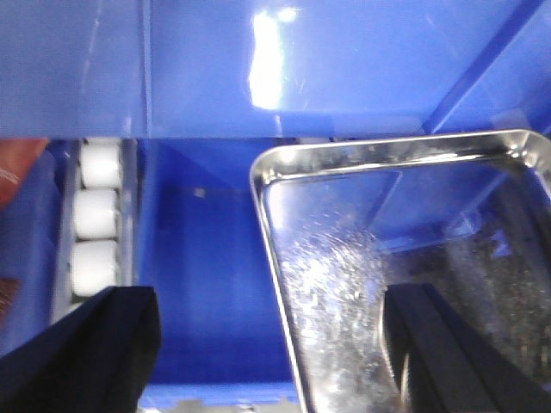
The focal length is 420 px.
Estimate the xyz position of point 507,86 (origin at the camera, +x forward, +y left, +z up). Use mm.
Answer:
(284, -161, 67)

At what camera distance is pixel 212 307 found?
766 mm

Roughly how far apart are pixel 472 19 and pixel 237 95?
14.3 centimetres

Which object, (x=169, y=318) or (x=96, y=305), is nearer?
(x=96, y=305)

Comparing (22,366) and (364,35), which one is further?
(364,35)

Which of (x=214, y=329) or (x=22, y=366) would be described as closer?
(x=22, y=366)

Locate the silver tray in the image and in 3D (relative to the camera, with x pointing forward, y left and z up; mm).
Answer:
[387,150], at (316, -92, 28)

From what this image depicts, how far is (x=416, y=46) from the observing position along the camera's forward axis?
0.969 feet

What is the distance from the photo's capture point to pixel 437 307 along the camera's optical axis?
9.8cm

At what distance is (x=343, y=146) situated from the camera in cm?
30.5

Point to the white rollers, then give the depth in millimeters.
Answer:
(96, 214), 283 millimeters

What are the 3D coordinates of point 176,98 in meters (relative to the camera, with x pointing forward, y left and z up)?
(0.268, 0.055, 0.056)

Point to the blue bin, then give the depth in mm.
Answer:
(207, 259), 811 mm

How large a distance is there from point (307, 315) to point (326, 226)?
7.6cm

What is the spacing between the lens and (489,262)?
12.56 inches

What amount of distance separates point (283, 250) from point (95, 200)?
0.130 metres

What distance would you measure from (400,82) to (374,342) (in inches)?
7.39

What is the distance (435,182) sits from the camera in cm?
34.9

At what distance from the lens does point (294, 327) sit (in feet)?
0.840

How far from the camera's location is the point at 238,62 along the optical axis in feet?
0.828
